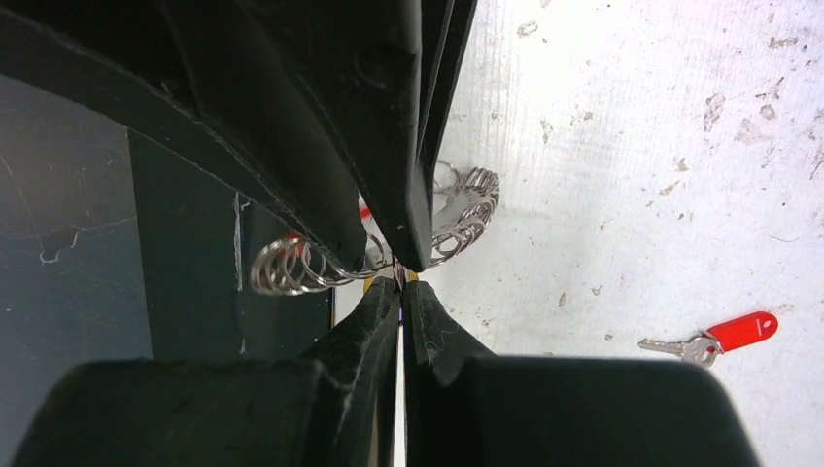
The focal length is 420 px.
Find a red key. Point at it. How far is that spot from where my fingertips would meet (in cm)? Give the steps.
Where the fingertips would meet: pixel (400, 284), depth ~ 14.9 cm
Red key: pixel (750, 328), depth ~ 28.7 cm
Forward = object depth - fingertip depth = 28.7 - 14.9 = 13.8 cm
Right of the fingertips ~ 23.8 cm
Down from the fingertips ~ 4.7 cm
Total distance = sqrt(forward**2 + right**2 + down**2) = sqrt(13.8**2 + 23.8**2 + 4.7**2) = 27.9 cm
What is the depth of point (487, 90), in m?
0.255
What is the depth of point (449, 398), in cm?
4.5
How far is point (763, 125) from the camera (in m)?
0.253
